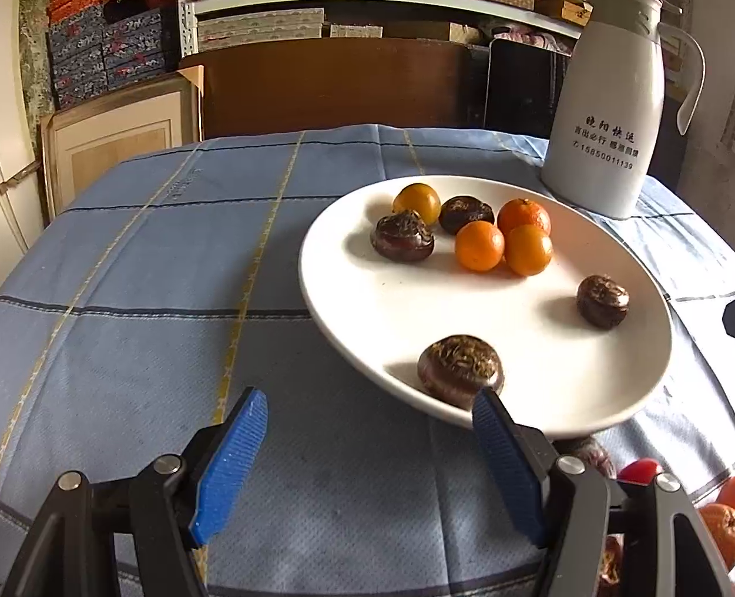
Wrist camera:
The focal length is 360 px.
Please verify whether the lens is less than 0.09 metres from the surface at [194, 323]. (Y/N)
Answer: N.
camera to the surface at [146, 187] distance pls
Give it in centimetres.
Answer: Maybe 38 centimetres.
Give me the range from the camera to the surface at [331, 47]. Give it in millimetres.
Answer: 882 millimetres.
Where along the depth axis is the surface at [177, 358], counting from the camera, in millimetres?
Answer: 194 millimetres, roughly.
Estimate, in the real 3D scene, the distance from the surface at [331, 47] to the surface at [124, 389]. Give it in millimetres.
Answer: Around 1068 millimetres.
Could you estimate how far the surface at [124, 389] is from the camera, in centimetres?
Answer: Looks like 17 centimetres.
